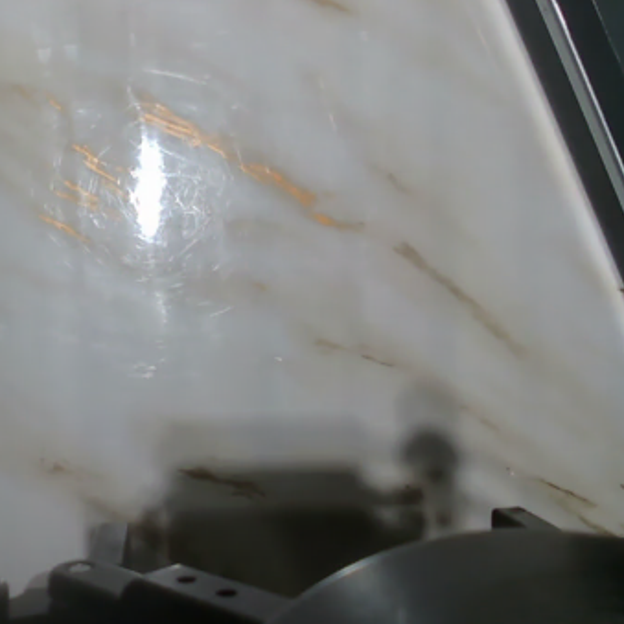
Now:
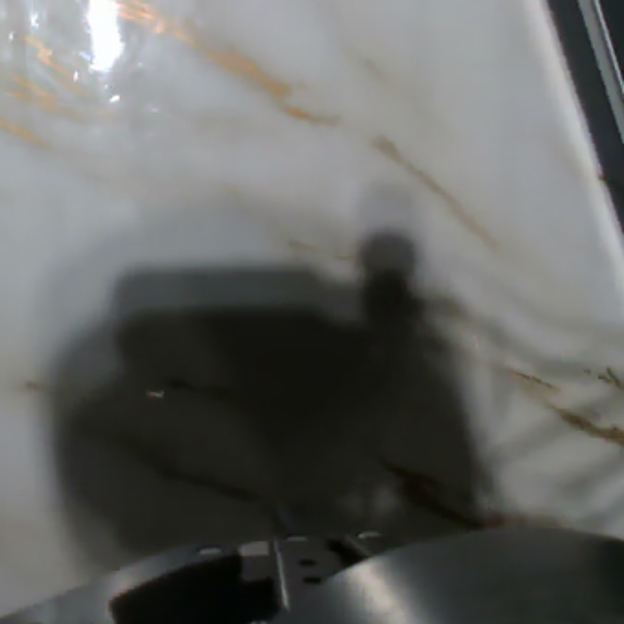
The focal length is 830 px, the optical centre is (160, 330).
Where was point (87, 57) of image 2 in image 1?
[129, 165]
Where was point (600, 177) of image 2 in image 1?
[622, 289]
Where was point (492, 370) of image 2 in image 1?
[520, 479]
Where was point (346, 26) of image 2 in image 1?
[369, 143]
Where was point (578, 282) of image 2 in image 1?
[607, 393]
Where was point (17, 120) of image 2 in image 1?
[63, 217]
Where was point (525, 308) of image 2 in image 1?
[554, 417]
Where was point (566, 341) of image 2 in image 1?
[597, 453]
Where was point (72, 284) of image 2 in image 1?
[104, 371]
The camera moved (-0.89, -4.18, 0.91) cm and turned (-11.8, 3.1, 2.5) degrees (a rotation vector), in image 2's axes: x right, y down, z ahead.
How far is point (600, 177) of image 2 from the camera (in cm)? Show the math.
In image 1: (622, 289)
Lens distortion: small
Corrected for the turn = (622, 289) rotated by (11.8, -3.1, -2.5) degrees = (573, 97)
Disparity in y = 97 - 177 = -80 px
Pixels from centre = 97 - 330 = -233 px
Depth = (focal length * move down - pixels from centre * move ahead) / disparity = (830 * (-4.18) - (-233) * 0.91) / (-80) = (-3469.4 - (-212.03)) / (-80) = -3257.37 / (-80) = 40.7 cm
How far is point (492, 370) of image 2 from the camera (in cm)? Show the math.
In image 1: (520, 479)
Lens distortion: small
Corrected for the turn = (520, 479) rotated by (11.8, -3.1, -2.5) degrees = (466, 291)
Disparity in y = 291 - 370 = -79 px
Pixels from centre = 291 - 330 = -39 px
Depth = (focal length * move down - pixels from centre * move ahead) / disparity = (830 * (-4.18) - (-39) * 0.91) / (-79) = (-3469.4 - (-35.49)) / (-79) = -3433.91 / (-79) = 43.5 cm
